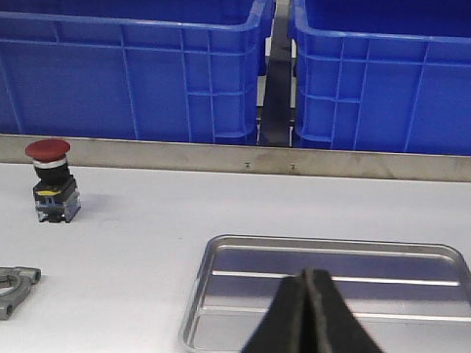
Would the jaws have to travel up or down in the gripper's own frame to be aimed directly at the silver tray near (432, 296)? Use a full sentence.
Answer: For pointing at the silver tray near (432, 296), the required vertical shift in the gripper's frame is down.
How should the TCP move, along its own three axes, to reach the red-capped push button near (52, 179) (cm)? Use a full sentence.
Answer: Using the gripper's own axes, the move from the fingertips to the red-capped push button near (52, 179) is 22.8 centimeters to the left, 8.5 centimeters down and 31.9 centimeters forward.
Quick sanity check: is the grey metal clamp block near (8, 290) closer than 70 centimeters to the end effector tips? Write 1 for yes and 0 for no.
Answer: 1
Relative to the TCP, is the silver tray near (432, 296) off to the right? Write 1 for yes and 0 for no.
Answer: 1
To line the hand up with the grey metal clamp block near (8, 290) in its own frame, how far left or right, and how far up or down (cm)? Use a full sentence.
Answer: In the tool frame, pointing the fingers straight at the grey metal clamp block near (8, 290) calls for a shift of 22.9 centimeters to the left and 14.2 centimeters down.
